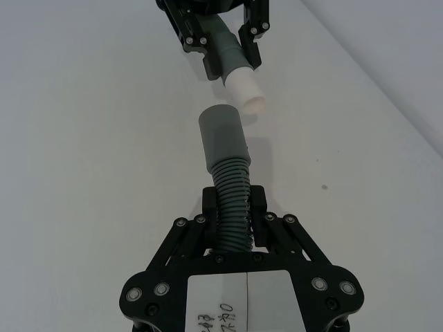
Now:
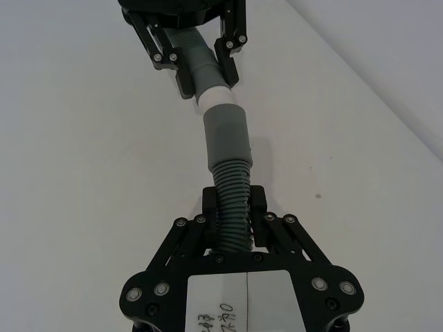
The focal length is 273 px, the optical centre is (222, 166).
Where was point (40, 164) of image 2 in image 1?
[58, 144]
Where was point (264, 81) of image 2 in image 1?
[275, 74]
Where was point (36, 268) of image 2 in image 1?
[54, 240]
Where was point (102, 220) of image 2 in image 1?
[117, 199]
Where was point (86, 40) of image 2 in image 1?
[103, 28]
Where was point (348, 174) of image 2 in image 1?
[353, 166]
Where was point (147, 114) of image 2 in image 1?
[162, 101]
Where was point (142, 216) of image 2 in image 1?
[156, 197]
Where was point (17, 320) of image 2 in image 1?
[38, 287]
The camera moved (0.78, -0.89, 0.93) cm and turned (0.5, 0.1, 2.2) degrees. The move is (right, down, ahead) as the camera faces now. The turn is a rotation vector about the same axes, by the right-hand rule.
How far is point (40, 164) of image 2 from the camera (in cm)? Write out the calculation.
Same point in image 1: (58, 144)
Lens distortion: small
Corrected for the turn = (58, 144) rotated by (-0.5, -0.1, -2.2) degrees = (57, 153)
Disparity in x = 57 − 40 = 17 px
Pixels from centre = 57 − 222 = -165 px
Depth = (focal length × move right − pixels from centre × move ahead) / disparity = (273 × 0.78 − (-165) × 0.93) / 17 = (212.94 − (-153.45)) / 17 = 366.39 / 17 = 21.6 cm
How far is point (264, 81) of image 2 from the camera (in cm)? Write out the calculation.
Same point in image 1: (275, 74)
Lens distortion: small
Corrected for the turn = (275, 74) rotated by (-0.5, -0.1, -2.2) degrees = (271, 75)
Disparity in x = 271 − 264 = 7 px, too small to triangulate
Depth by eye ≈ 26.8 cm
